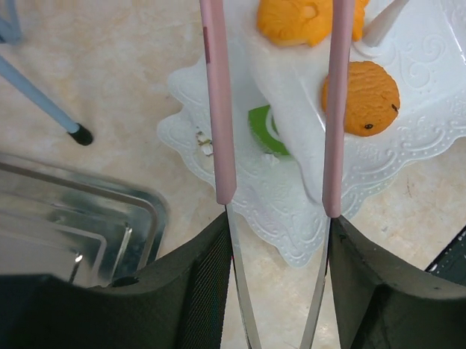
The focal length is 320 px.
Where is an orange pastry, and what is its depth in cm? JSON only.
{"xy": [295, 19], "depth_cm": 15.7}
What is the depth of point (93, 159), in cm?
39.1
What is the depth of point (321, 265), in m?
0.41
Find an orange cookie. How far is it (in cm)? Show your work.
Pixel: (366, 97)
Opposite edges: (370, 135), (376, 63)
Span in pixels = √((376 - 370)² + (135 - 63)²) = 72 px
Actual span ≈ 4.0 cm
Distance = focal length × actual span / span in pixels = 320 × 4.0 / 72 = 17.8 cm
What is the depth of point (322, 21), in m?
0.16
